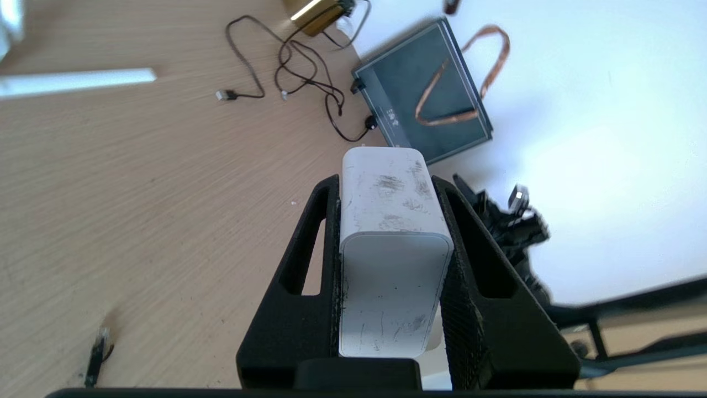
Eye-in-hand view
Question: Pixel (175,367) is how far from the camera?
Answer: 354 mm

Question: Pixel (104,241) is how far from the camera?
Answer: 346 mm

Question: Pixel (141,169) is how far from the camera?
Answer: 404 mm

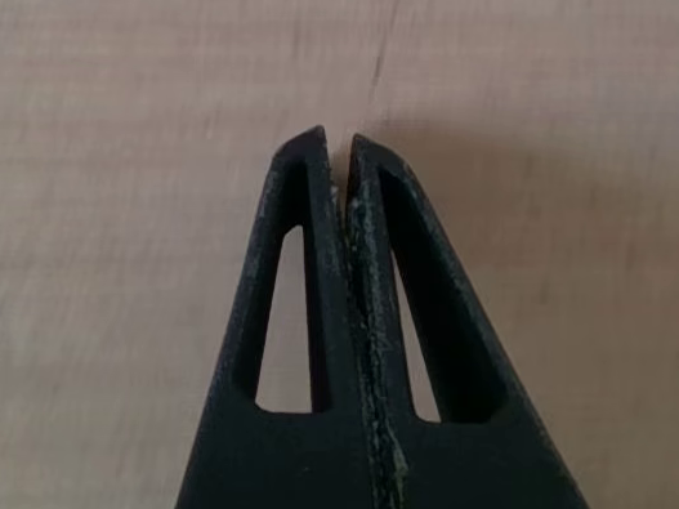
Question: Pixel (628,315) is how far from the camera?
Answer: 155 mm

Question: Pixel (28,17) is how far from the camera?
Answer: 146 mm

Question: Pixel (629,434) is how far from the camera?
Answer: 152 mm

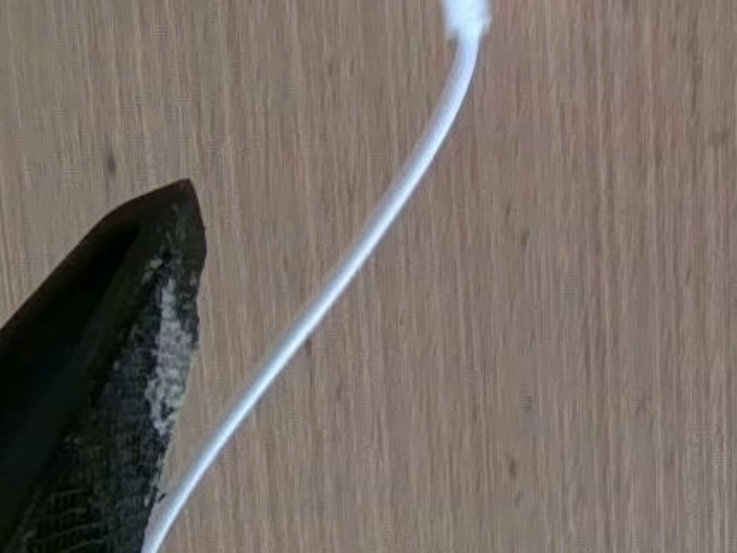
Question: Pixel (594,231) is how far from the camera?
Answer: 202 mm

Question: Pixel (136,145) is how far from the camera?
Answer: 228 mm

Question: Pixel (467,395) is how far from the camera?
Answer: 215 mm

